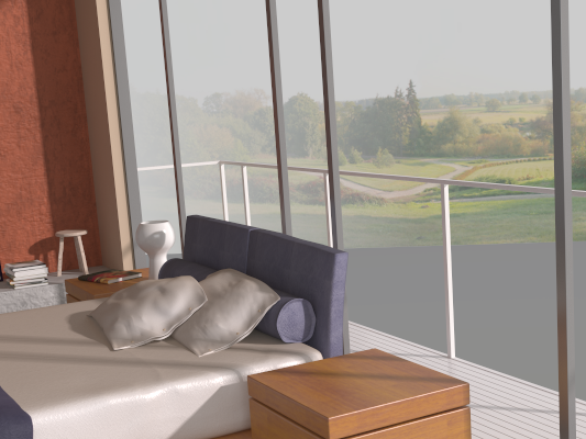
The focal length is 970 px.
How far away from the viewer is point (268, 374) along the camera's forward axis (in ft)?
11.9

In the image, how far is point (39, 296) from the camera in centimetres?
747

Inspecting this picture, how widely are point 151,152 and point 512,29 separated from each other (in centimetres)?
958

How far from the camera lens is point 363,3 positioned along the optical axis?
937 inches

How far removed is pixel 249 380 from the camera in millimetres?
3618

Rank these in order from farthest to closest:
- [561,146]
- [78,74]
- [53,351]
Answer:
[78,74] → [53,351] → [561,146]

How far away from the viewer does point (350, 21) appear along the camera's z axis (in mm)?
23919

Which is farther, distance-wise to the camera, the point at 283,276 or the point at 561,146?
the point at 283,276

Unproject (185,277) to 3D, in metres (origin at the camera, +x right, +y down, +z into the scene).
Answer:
(-0.49, 0.27, 4.52)

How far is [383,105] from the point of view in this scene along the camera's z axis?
24.0 meters

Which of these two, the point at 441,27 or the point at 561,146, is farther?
the point at 441,27

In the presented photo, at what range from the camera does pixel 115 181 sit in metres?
7.66

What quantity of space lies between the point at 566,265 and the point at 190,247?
253cm

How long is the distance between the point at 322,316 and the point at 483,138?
2021 cm

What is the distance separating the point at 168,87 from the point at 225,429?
11.5 feet

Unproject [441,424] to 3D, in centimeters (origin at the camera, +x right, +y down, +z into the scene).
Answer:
(51, 70, 328)

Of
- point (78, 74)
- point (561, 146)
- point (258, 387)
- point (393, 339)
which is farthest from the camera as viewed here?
point (78, 74)

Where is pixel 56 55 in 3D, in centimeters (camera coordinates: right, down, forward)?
(-184, -128, 797)

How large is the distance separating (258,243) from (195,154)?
2085 cm

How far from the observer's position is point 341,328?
4.01 meters

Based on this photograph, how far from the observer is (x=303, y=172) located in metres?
24.7

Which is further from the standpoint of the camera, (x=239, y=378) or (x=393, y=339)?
(x=393, y=339)

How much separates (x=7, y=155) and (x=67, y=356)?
13.5 ft
